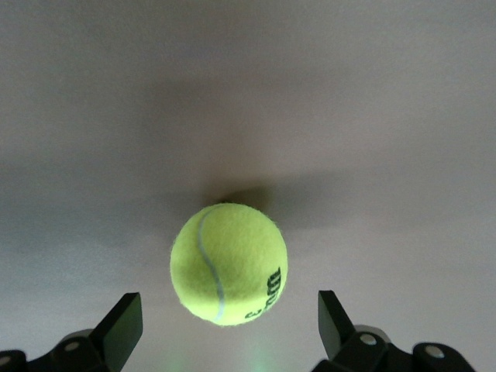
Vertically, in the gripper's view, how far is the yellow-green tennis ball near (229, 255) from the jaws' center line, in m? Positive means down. -0.032
